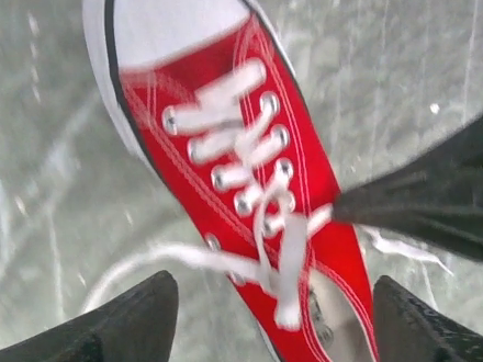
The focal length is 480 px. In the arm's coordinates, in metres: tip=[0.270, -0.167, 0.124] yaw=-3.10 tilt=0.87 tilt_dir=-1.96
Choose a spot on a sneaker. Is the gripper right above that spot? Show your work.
Sneaker: at (192, 67)
Where the gripper would land: (201, 242)
Offset right in the image ≈ -0.005 m
Offset up in the image ≈ 0.077 m
Image right, in the arm's axes = (cos(yaw), sin(yaw)) = (cos(-3.10), sin(-3.10)) = (-0.999, -0.042)
Image up, in the arm's axes = (-sin(yaw), cos(yaw)) = (0.042, -0.999)
Move = offset right × image right + offset up × image up = -0.005 × (-0.999, -0.042) + 0.077 × (0.042, -0.999) = (0.008, -0.077) m
Goal = tip + move = (0.270, -0.167) + (0.008, -0.077) = (0.278, -0.244) m
Distance to move = √(0.008² + (-0.077)²) = 0.077 m
Lined up (within 0.02 m)? 0.077 ≥ 0.02, so no
